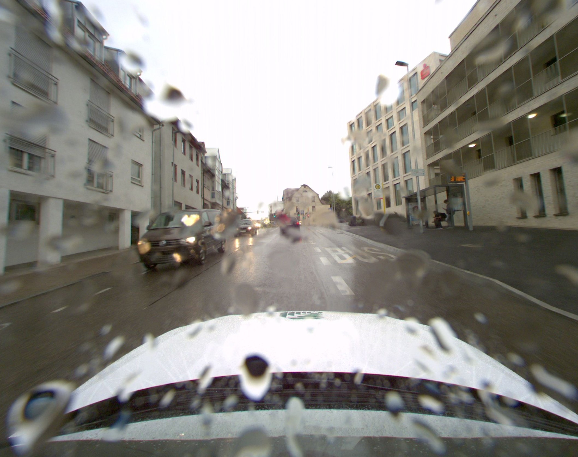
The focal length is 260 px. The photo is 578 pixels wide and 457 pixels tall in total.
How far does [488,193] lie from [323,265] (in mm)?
14183

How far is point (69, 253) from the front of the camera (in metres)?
12.6

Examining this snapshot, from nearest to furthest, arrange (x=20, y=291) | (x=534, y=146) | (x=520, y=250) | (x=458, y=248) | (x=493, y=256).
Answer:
(x=20, y=291)
(x=493, y=256)
(x=520, y=250)
(x=458, y=248)
(x=534, y=146)

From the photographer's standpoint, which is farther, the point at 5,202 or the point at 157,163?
the point at 157,163

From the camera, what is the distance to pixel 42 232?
11.2m

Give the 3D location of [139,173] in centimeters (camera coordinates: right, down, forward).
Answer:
(-883, -320, 1572)

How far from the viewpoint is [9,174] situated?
27.5 ft

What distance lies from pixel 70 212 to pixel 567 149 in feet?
74.2

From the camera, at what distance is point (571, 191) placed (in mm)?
11038

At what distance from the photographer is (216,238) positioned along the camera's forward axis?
10.7m

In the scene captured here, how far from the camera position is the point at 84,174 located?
1132cm

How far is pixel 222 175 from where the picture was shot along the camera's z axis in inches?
1576

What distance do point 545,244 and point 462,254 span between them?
328 cm

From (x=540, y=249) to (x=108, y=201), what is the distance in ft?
56.5

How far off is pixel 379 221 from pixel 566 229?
18216 mm

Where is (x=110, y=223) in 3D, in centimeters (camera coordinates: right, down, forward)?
(-1054, -31, 1605)

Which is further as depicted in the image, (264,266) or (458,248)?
(458,248)

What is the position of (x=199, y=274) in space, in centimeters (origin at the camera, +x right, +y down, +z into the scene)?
(-240, 119, 732)

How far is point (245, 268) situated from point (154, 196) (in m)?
13.9

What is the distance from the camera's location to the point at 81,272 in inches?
343

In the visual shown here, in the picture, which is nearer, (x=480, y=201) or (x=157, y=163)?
(x=480, y=201)

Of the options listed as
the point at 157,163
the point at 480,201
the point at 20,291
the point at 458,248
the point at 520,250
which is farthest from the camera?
the point at 157,163

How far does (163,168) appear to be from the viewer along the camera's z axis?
18.5 metres
